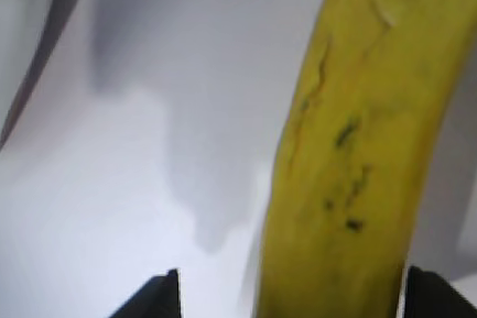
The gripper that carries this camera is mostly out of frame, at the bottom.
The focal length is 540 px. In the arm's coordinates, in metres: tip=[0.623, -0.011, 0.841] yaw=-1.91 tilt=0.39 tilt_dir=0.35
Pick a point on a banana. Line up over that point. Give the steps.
Banana: pixel (400, 17)
Where the gripper would land: (289, 309)
Offset right in the image ≈ 0.023 m
Offset up in the image ≈ 0.060 m
Image right, in the arm's axes = (cos(yaw), sin(yaw)) = (cos(-1.91), sin(-1.91)) = (-0.333, -0.943)
Image up, in the arm's axes = (-sin(yaw), cos(yaw)) = (0.943, -0.333)
Move = offset right · image right + offset up · image up = 0.023 · (-0.333, -0.943) + 0.060 · (0.943, -0.333) = (0.049, -0.042) m
Target = tip + move = (0.623, -0.011) + (0.049, -0.042) = (0.672, -0.053) m
Length of the move = √(0.049² + (-0.042)²) = 0.065 m
Lined up before the move (within 0.02 m)? 0.065 ≥ 0.02, so no
